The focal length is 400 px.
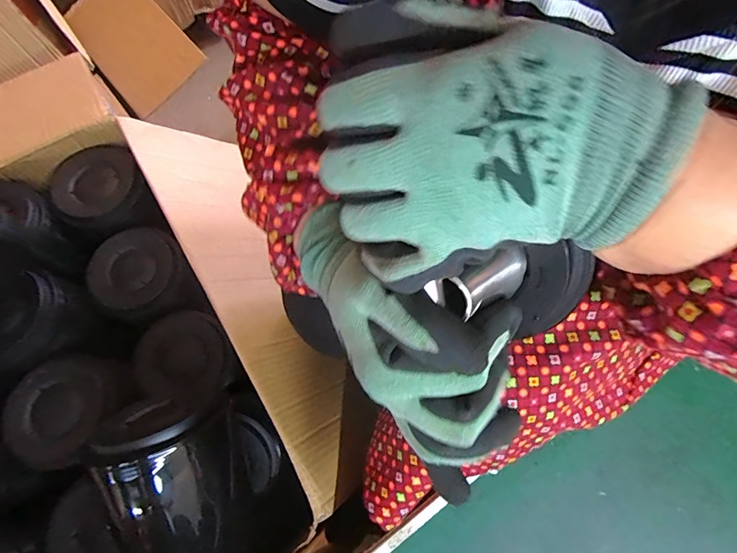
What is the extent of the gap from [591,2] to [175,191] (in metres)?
0.499

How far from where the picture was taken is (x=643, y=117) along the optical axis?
136 mm

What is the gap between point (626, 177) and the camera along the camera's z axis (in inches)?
5.66

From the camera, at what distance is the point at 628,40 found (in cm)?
18.3

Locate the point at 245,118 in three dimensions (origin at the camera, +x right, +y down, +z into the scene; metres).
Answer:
(-0.090, -0.115, 0.291)

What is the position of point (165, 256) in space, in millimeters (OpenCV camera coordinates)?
(-263, -25, 517)

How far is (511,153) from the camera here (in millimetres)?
136

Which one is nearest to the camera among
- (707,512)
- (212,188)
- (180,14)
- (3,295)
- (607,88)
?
(607,88)

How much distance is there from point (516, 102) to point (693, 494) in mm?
417

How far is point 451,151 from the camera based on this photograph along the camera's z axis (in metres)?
0.136

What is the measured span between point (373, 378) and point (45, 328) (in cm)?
48.2

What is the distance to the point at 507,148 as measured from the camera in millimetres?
136

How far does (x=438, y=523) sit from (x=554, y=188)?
0.328 meters

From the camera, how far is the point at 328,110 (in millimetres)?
150

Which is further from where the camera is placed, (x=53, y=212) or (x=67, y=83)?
(x=67, y=83)

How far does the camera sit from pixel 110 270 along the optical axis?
0.519 meters

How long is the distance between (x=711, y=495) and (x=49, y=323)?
717mm

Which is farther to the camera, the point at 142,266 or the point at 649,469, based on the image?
the point at 142,266

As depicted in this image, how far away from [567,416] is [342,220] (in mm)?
252

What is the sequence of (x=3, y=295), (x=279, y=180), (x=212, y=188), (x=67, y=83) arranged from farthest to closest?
(x=67, y=83)
(x=212, y=188)
(x=3, y=295)
(x=279, y=180)

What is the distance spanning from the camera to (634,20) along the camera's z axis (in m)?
0.180

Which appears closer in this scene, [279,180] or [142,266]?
[279,180]

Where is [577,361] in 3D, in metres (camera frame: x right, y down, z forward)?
(0.149, 0.061, 0.285)
